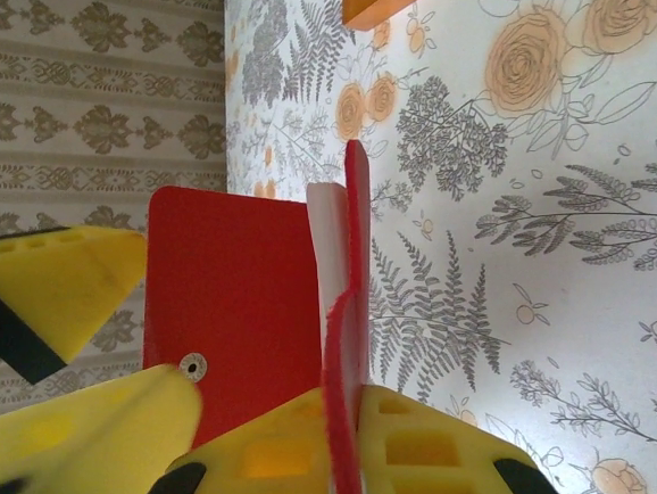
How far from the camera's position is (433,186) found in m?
0.23

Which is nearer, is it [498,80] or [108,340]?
[498,80]

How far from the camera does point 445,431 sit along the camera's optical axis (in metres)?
0.07

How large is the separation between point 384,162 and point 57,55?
55.9 centimetres

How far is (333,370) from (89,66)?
698mm

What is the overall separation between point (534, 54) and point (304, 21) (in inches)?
9.95

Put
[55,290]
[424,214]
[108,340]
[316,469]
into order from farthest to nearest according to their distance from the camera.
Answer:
[108,340]
[424,214]
[55,290]
[316,469]

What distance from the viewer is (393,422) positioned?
74 mm

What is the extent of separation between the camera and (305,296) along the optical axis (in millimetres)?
143

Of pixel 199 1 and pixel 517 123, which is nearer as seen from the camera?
pixel 517 123

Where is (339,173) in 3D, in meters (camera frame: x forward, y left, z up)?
(0.326, -0.008, 0.054)

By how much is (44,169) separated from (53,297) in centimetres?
51.7

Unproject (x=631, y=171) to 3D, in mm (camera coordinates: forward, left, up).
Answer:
(142, -100, 25)

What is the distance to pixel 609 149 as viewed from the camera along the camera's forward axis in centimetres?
14.8

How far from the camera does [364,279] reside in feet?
0.31

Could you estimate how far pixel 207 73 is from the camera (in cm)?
69.0

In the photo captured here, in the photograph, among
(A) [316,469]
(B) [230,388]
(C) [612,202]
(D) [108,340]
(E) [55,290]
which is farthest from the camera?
(D) [108,340]

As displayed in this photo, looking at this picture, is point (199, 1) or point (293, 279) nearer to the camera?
point (293, 279)

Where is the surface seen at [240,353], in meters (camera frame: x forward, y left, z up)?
(0.131, 0.026, -0.031)

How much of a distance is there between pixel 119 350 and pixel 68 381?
7.4 centimetres

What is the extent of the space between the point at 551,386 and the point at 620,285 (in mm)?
50

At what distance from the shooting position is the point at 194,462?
0.07 meters

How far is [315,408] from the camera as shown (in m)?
0.08
